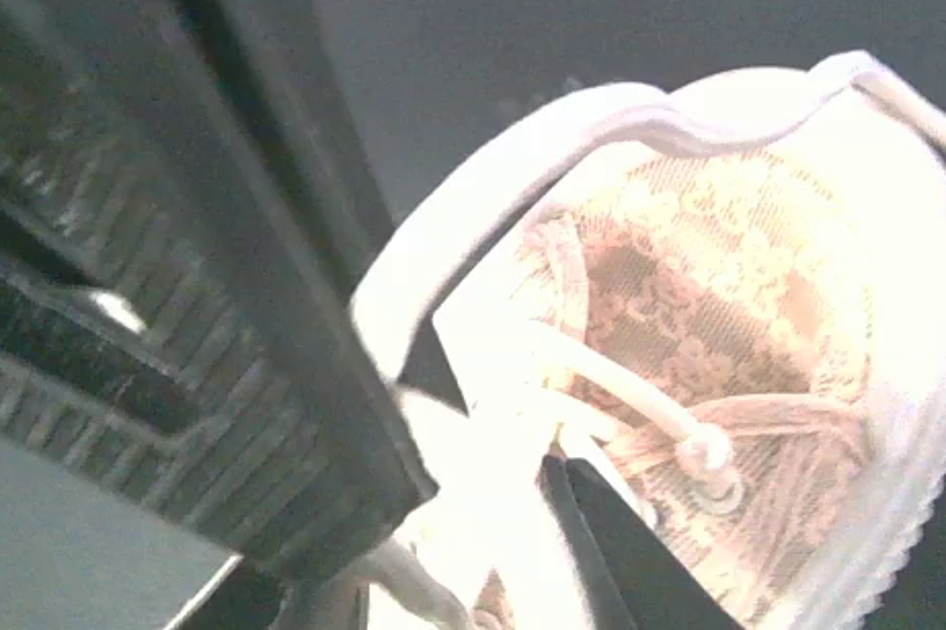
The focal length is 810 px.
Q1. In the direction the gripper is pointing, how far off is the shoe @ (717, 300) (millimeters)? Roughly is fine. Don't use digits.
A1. Sixty-nine millimetres

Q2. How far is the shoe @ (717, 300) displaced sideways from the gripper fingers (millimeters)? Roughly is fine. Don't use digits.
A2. Fifty-four millimetres right

